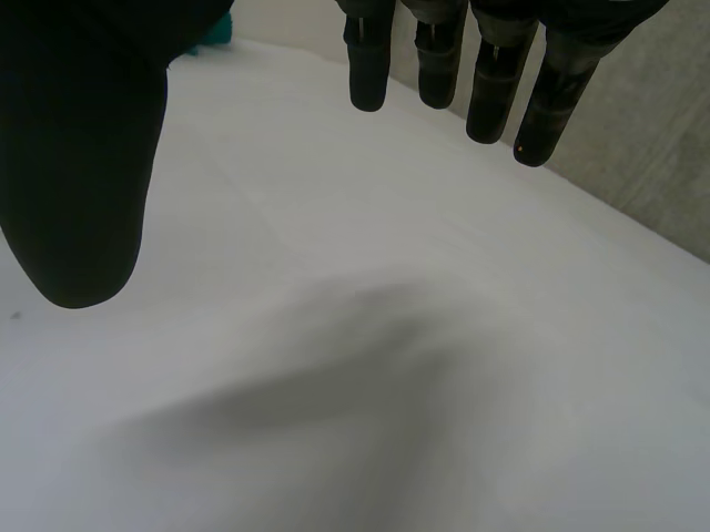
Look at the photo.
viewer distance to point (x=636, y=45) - 57.2 centimeters
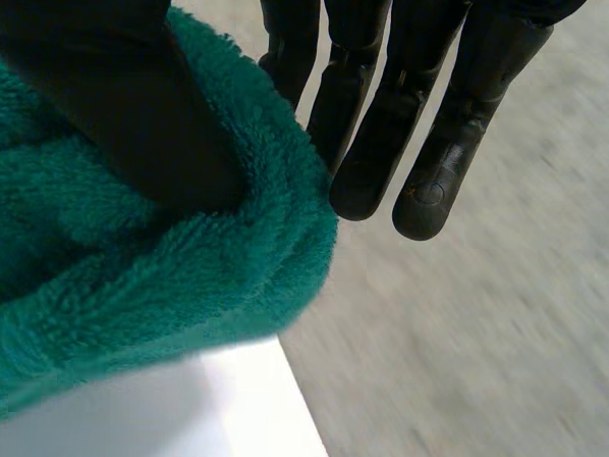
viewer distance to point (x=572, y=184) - 44.1 centimeters
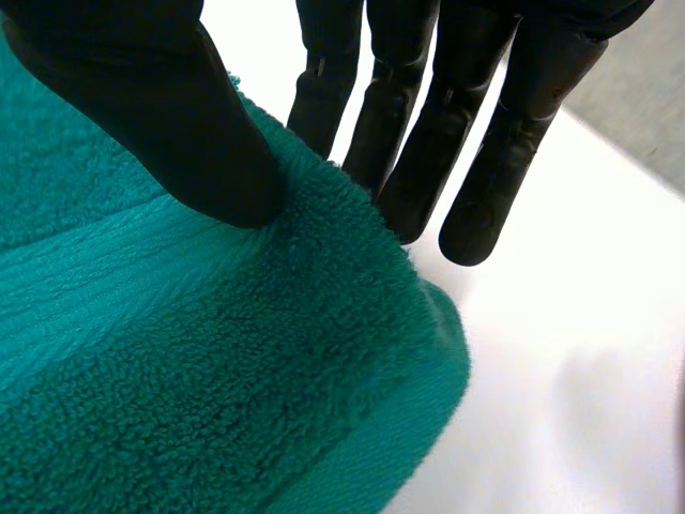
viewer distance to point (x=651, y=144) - 45.7 centimeters
